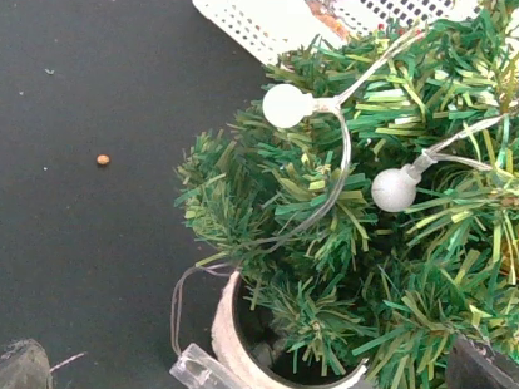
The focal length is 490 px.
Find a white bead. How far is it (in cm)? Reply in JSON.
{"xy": [393, 185], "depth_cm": 16.7}
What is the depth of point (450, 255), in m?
0.14
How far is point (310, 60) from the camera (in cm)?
20.1
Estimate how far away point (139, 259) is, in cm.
36.5
